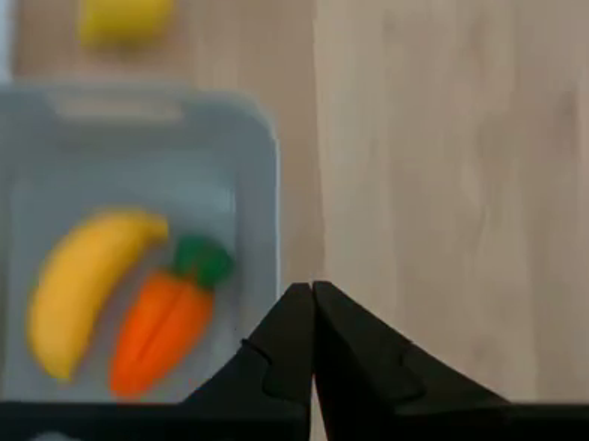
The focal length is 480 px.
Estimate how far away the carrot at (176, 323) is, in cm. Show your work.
Real span ≈ 4.1 cm
Endpoints: (134, 300), (201, 337)
Span in pixels = √((201 - 134)² + (337 - 300)²) = 77 px
Distance = focal length × real span / span in pixels = 480 × 4.1 / 77 = 25.6 cm
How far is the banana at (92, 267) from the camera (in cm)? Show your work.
Real span ≈ 8.7 cm
Endpoints: (34, 353), (132, 210)
Span in pixels = √((132 - 34)² + (353 - 210)²) = 173 px
Distance = focal length × real span / span in pixels = 480 × 8.7 / 173 = 24.1 cm
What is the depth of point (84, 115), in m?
0.237
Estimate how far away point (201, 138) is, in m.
0.264
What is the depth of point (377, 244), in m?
0.311
